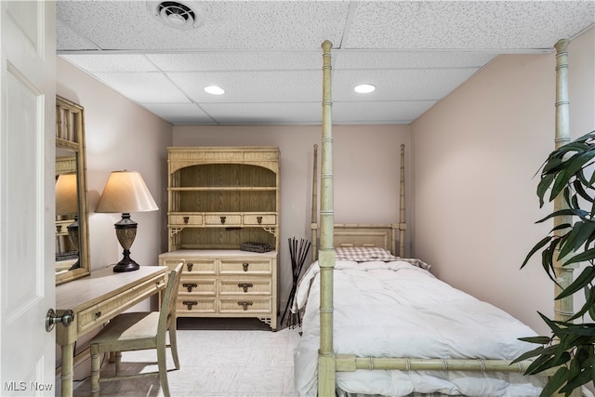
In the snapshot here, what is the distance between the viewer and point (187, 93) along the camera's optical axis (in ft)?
9.58

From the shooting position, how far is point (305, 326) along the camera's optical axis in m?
2.03

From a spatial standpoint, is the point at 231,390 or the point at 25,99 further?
the point at 231,390

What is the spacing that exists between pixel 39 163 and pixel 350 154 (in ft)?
11.1

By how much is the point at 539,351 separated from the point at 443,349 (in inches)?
21.2

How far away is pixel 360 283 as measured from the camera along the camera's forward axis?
2.67 m

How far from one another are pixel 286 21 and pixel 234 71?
3.28 ft

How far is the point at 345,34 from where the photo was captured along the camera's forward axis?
1654 mm

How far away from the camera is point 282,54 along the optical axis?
2145 mm

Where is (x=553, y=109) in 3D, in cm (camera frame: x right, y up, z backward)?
(138, 48, -177)

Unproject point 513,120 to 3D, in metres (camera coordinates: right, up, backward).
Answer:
(1.37, 0.50, -2.09)

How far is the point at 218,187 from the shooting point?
3840 mm

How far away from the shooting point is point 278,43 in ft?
5.63

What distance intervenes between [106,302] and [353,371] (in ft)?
4.69

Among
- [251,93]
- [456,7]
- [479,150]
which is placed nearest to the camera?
[456,7]

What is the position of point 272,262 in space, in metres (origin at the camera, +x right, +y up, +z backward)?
(-0.26, -0.67, -3.42)

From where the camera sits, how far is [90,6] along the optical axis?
4.66ft

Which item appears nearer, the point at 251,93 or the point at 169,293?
the point at 169,293

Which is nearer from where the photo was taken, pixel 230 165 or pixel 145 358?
pixel 145 358

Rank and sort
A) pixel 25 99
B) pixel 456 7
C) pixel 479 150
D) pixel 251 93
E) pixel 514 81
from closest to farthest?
pixel 25 99, pixel 456 7, pixel 514 81, pixel 479 150, pixel 251 93

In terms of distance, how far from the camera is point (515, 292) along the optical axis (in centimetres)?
208

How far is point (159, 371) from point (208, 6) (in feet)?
6.93

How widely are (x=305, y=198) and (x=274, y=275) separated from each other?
1.05 m
